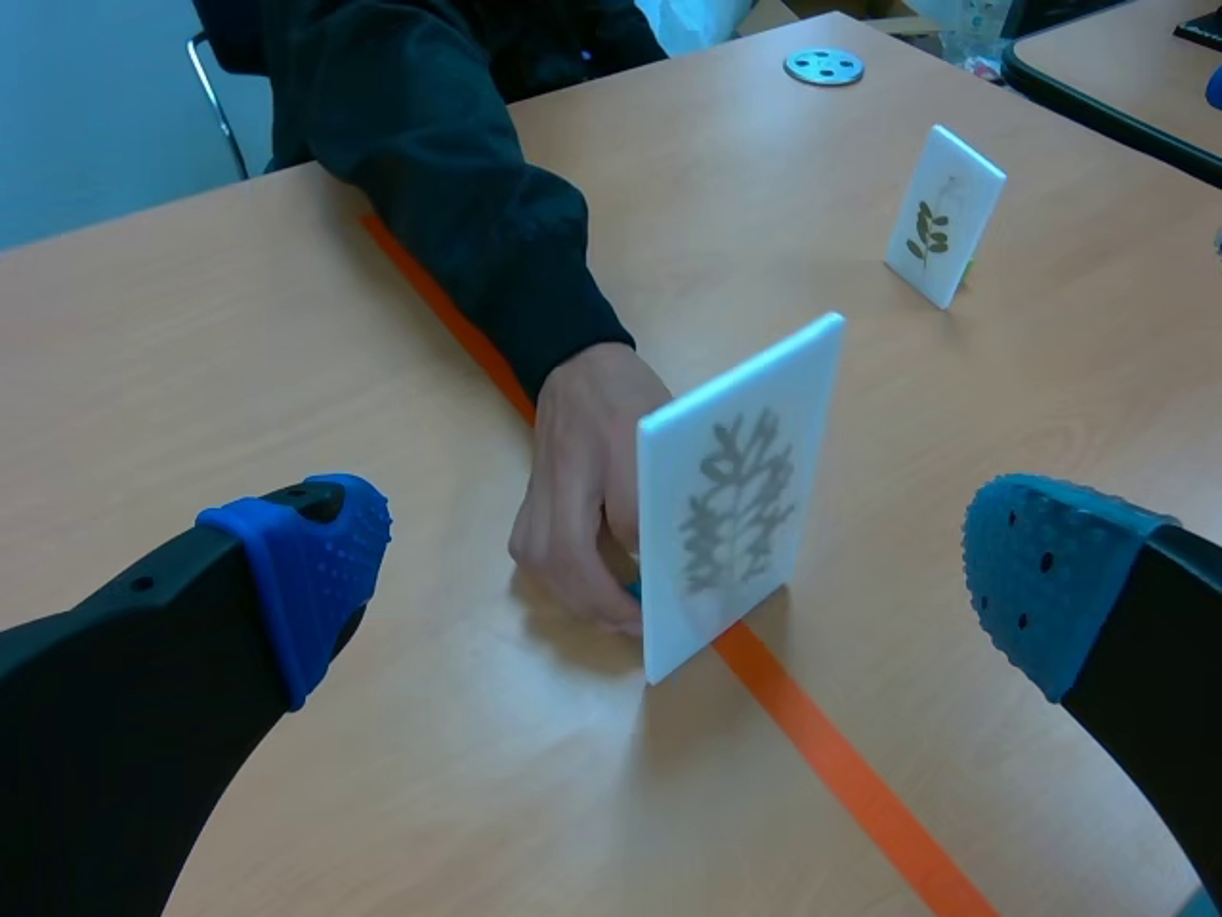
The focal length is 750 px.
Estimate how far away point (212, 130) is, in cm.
96.1
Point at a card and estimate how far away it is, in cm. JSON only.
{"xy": [957, 186], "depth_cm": 44.5}
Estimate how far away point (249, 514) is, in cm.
8.4
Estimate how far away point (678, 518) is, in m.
0.26
